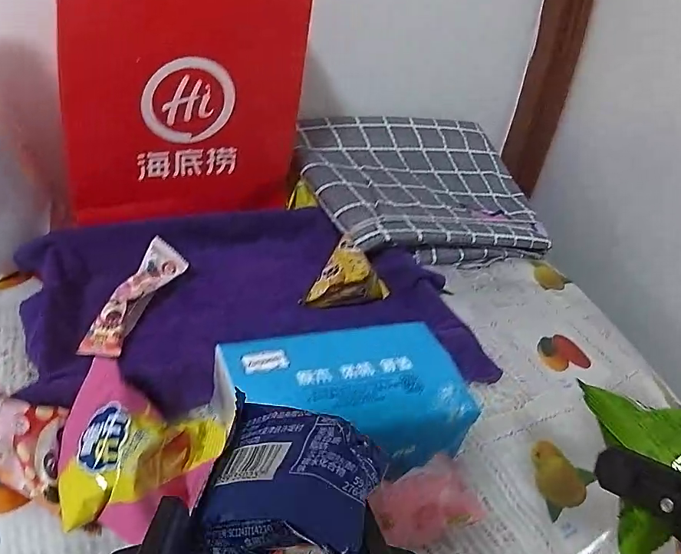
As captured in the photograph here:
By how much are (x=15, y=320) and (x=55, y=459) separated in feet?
0.621

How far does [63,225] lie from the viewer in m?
0.444

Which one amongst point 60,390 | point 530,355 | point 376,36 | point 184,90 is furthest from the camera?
point 376,36

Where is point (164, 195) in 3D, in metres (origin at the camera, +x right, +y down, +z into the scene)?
(-0.167, -0.086, 0.438)

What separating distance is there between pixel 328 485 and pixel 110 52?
1.259 ft

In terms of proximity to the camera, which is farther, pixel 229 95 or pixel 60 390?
pixel 229 95

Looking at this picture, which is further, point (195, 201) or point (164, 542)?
point (195, 201)

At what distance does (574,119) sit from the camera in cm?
69.9

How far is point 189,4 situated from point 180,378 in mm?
311

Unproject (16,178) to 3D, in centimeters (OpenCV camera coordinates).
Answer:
(-27.7, -10.5, 34.4)

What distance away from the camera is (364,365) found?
0.287m

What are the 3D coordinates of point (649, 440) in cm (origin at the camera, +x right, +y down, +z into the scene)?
(13.6, 5.8, 16.2)

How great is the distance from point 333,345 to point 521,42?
650mm

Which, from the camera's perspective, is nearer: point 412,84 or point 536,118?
point 412,84

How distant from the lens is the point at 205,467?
9.58 inches

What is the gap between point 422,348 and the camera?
31.7cm

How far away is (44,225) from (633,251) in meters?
0.783

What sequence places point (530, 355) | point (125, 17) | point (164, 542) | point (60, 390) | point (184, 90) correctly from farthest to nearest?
point (530, 355), point (184, 90), point (125, 17), point (60, 390), point (164, 542)

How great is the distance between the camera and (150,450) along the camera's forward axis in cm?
20.5

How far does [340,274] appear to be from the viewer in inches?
15.75

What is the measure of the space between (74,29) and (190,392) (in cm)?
31.0

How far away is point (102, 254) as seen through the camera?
1.331 feet

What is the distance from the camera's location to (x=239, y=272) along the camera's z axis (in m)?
0.440
